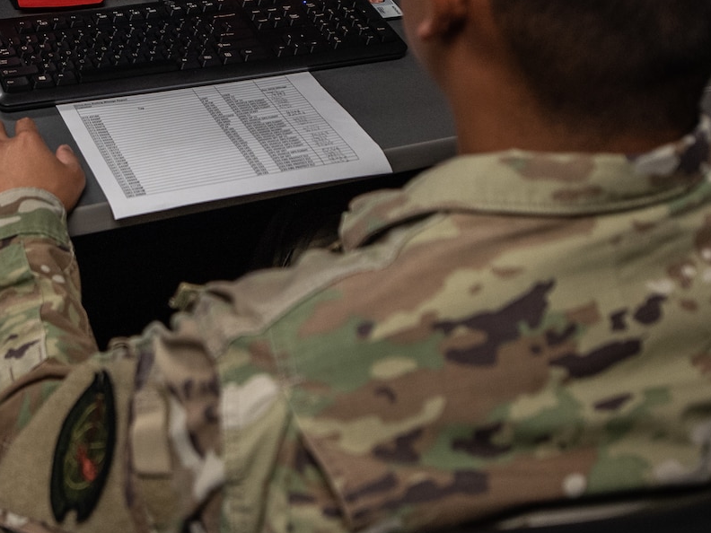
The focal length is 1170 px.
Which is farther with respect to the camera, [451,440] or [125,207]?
[125,207]

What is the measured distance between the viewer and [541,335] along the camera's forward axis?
2.14 feet

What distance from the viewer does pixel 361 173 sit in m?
1.13

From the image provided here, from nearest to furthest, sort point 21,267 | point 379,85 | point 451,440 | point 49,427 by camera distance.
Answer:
1. point 451,440
2. point 49,427
3. point 21,267
4. point 379,85

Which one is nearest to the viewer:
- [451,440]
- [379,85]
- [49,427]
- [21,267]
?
[451,440]

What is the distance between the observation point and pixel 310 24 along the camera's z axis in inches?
52.3

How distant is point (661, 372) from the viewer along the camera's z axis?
2.22ft

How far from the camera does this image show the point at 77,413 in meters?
0.76

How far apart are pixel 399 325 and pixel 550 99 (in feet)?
0.59

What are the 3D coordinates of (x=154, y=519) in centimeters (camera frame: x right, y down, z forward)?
(-12, 15, 71)

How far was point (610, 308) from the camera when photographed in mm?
665

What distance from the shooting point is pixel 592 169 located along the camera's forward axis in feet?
2.23

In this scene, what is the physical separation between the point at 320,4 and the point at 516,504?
0.86m

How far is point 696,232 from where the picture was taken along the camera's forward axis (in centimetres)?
70

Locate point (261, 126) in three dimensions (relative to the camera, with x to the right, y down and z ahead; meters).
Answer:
(-0.10, -0.14, 1.18)

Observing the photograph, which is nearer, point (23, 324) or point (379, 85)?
point (23, 324)

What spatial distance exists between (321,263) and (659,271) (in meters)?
0.19

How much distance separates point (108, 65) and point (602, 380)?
728mm

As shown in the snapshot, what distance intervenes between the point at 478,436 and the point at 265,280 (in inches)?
6.2

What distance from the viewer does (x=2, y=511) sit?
2.54 feet

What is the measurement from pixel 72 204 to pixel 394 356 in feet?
1.64

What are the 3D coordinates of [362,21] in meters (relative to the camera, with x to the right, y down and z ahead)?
(0.01, -0.29, 1.35)
